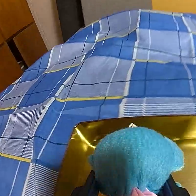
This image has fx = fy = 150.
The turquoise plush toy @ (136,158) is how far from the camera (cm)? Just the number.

9.4

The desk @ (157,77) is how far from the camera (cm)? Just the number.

30.5

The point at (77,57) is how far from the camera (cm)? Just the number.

50.7

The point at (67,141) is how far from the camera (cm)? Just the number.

26.0

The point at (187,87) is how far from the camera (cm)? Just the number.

26.1

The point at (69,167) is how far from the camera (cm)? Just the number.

18.3

